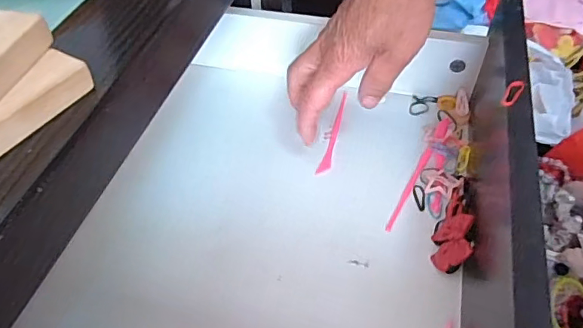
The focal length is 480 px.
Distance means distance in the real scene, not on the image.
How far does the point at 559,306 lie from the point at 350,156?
40.4 centimetres

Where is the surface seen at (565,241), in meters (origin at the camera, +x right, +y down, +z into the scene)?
(0.352, 0.100, 0.621)

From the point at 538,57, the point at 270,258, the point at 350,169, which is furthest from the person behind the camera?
the point at 538,57

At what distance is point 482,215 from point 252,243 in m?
0.18

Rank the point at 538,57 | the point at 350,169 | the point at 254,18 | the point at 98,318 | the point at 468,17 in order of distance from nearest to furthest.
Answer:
1. the point at 98,318
2. the point at 350,169
3. the point at 254,18
4. the point at 538,57
5. the point at 468,17

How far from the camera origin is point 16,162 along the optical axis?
0.639ft

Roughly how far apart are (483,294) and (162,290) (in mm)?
221

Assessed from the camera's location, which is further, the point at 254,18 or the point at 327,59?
the point at 254,18

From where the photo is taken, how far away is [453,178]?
39.0 centimetres

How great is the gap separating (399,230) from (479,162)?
0.325 feet

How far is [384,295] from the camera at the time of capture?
33.0 cm

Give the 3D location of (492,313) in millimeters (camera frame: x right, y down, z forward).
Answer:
(132, 99, 315)

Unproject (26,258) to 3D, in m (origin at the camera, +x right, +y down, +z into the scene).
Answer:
(-0.105, 0.038, 0.186)

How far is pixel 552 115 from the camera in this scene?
0.64m

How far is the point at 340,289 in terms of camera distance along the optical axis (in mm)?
334

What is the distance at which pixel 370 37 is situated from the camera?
32.5cm

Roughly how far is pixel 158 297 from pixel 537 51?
0.62 m

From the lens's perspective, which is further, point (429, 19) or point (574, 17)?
point (574, 17)

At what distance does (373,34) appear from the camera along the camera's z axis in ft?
1.06

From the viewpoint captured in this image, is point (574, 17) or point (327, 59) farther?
point (574, 17)

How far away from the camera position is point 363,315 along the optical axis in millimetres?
322

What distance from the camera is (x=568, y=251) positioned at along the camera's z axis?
0.61 metres

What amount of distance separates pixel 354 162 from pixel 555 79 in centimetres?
42.0
